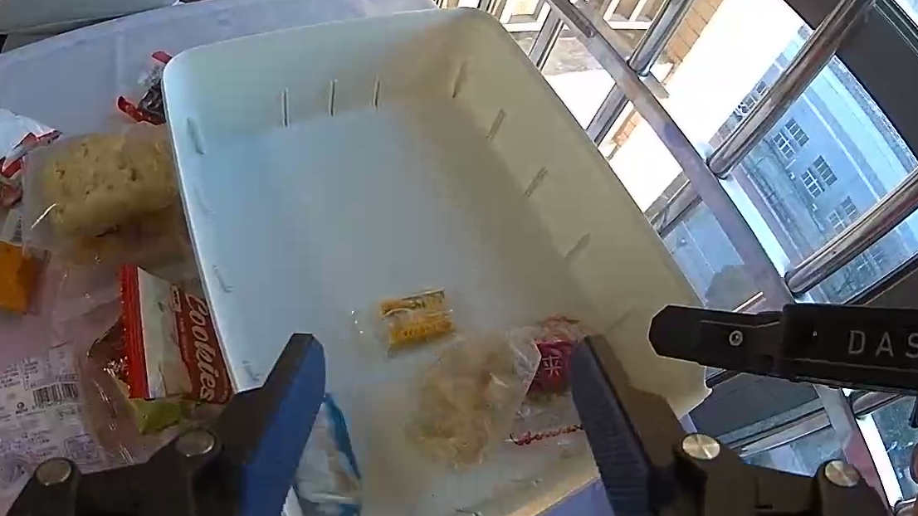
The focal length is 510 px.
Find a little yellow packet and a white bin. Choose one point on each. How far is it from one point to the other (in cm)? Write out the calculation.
Little yellow packet: pixel (412, 314), depth ≈ 30.2 cm
White bin: pixel (246, 87), depth ≈ 33.0 cm
Offset across the image ≈ 19.0 cm
Depth offset = 33.0 − 30.2 = 2.8 cm
Distance = √(offset across the image² + depth offset²) = √(19.0² + 2.8²) = 19.2 cm
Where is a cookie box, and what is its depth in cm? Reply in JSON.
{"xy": [180, 342], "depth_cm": 22.5}
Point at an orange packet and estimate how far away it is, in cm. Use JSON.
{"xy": [7, 271], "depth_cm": 24.5}
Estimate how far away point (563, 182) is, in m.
0.352
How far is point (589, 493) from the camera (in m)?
0.280
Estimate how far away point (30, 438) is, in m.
0.188
